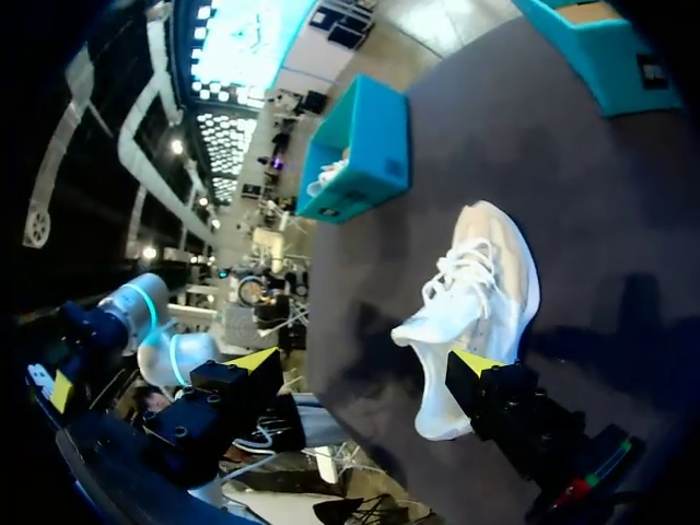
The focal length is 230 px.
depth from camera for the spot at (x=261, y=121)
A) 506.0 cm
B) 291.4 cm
A
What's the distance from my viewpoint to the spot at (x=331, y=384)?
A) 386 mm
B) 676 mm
B
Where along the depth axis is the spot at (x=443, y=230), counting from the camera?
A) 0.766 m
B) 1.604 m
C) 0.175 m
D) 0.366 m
D
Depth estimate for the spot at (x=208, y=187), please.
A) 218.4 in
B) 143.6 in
A
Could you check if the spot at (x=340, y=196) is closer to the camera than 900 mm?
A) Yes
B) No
A
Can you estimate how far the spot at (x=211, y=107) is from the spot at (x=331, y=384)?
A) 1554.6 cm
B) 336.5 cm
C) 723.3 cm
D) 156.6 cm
C
